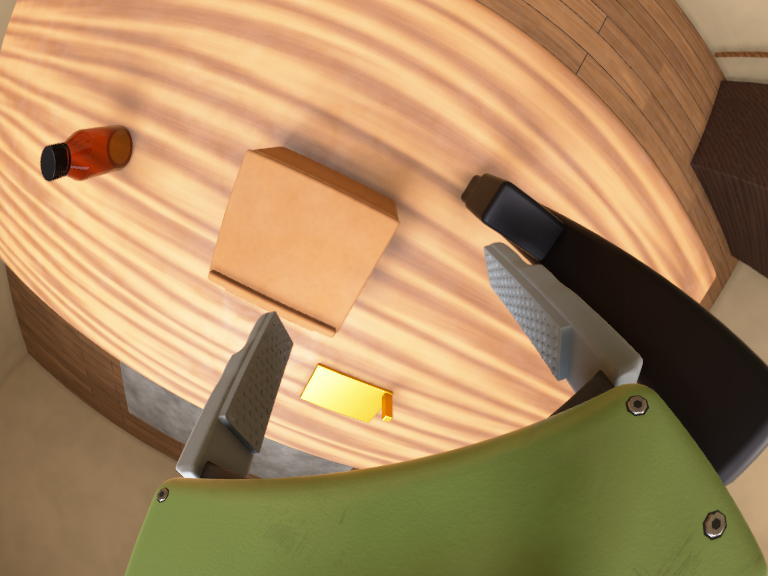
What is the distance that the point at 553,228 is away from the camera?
5.68 inches

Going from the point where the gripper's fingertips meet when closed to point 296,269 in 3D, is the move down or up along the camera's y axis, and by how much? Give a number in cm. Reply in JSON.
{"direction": "up", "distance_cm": 2.2}

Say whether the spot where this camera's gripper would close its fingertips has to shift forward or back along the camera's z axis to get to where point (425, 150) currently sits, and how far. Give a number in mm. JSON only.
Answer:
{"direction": "forward", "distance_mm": 162}

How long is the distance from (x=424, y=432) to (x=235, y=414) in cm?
50.8

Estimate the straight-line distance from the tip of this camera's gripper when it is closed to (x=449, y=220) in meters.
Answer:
0.229

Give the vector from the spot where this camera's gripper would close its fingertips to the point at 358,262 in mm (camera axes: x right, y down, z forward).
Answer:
(-21, -28, 120)

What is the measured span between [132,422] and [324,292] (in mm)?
2910

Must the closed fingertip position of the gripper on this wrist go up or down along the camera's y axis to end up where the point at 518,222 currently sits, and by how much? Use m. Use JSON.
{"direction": "up", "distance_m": 0.039}

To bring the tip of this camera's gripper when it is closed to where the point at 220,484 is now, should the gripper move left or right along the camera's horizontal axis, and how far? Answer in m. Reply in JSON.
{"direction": "left", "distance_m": 0.032}

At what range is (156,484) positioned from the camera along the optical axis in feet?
5.847

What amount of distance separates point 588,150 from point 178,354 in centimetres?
69.9

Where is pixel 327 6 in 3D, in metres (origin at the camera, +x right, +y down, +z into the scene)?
(-0.061, -0.304, 0.228)

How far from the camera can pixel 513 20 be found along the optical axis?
0.738m

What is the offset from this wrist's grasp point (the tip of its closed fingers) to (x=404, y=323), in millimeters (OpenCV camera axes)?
(29, 43, 265)

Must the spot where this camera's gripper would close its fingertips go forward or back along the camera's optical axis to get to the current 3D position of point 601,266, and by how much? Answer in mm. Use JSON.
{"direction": "back", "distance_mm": 36}

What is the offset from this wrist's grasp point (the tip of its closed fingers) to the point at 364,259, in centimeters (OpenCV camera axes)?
(-1.6, -3.0, 11.9)

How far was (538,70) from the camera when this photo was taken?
0.843 feet

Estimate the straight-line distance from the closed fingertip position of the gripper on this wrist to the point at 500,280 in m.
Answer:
0.056

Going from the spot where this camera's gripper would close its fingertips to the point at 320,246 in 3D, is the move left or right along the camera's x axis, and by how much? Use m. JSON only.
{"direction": "left", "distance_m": 0.054}

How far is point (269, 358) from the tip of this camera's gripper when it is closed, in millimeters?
59
